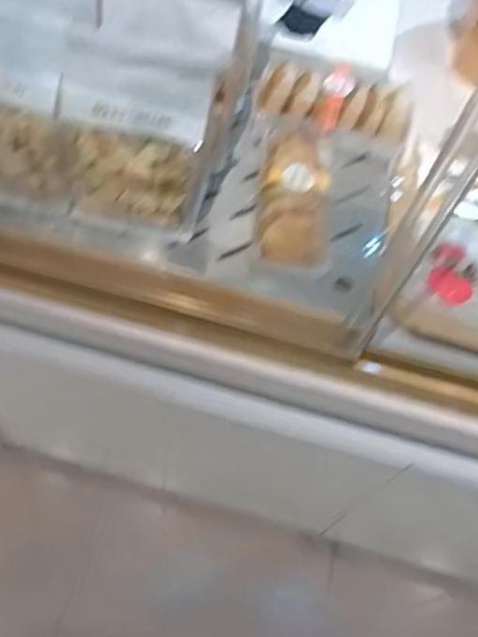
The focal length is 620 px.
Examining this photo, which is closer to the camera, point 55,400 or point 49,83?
point 49,83

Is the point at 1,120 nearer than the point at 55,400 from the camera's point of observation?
Yes

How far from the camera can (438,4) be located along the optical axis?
1.072 m

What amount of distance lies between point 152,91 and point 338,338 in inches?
11.75

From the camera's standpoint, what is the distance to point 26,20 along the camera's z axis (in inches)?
21.86

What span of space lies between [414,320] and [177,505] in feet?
2.437

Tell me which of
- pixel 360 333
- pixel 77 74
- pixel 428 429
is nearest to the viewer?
pixel 77 74

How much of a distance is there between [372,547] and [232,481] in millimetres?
310

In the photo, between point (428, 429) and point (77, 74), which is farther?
point (428, 429)

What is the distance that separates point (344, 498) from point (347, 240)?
728 mm

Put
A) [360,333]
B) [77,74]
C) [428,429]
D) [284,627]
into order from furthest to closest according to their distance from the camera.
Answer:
[284,627], [428,429], [360,333], [77,74]

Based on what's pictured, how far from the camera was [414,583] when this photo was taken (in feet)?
4.094

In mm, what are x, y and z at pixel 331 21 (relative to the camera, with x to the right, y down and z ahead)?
(118, -385, 838)

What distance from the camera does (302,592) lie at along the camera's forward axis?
1.268 meters

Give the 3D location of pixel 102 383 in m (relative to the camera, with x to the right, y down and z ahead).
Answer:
(-0.301, 0.144, 1.330)

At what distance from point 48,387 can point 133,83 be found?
3.003 ft

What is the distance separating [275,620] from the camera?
1.253 meters

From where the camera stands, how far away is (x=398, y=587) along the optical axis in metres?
1.250

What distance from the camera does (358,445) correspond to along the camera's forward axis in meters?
0.807

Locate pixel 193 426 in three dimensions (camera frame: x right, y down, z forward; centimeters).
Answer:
(-9.7, 22.6, 127.8)

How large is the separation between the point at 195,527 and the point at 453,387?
767 mm

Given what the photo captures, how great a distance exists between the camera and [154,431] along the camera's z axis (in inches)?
50.67

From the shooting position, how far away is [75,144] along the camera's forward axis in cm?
60.7
